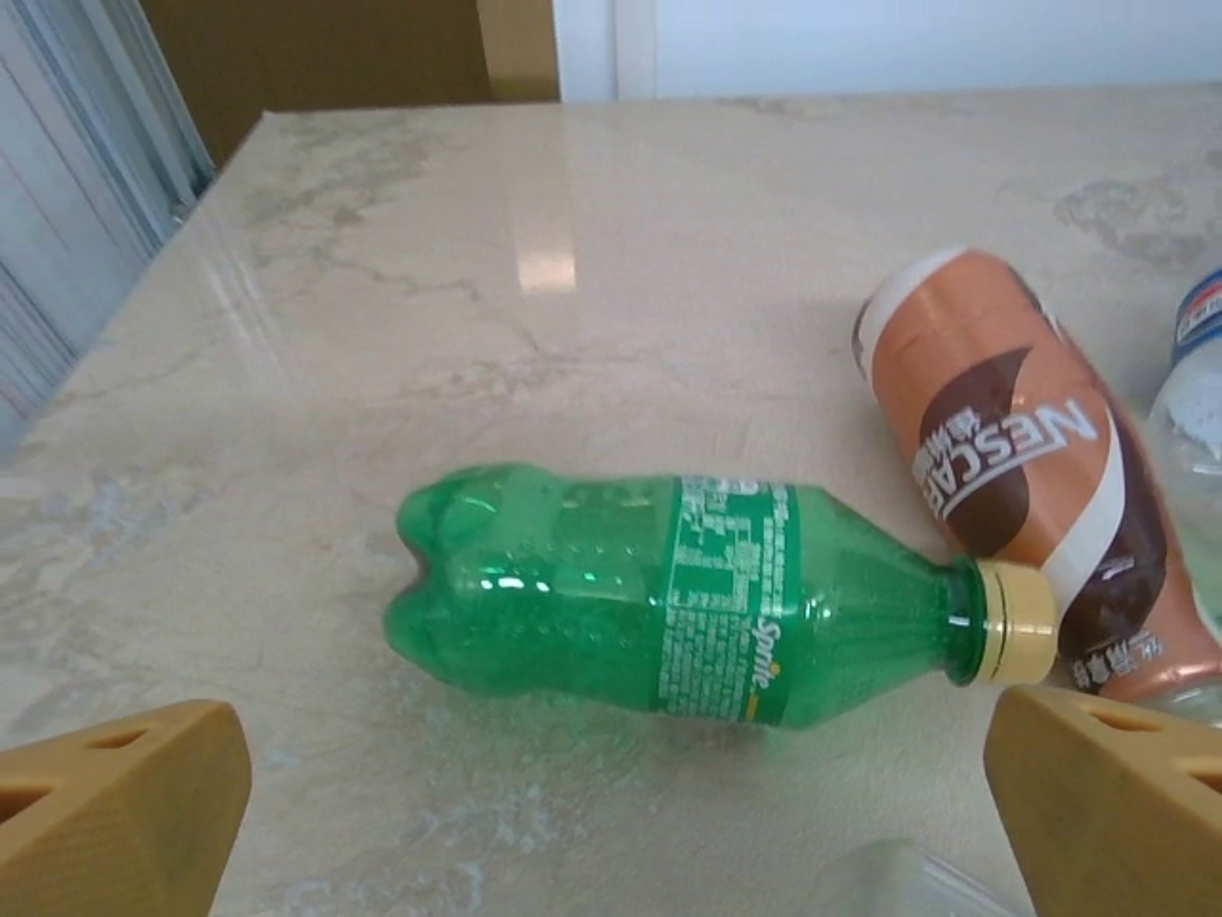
**Which horizontal direction in the frame leads the green Sprite bottle near <688, 602> to the brown Nescafe bottle near <1032, 518>?**
right

**From what you can see, is the green Sprite bottle near <688, 602> narrow enough to fit between fingers opened to 2 centimeters?**
No.

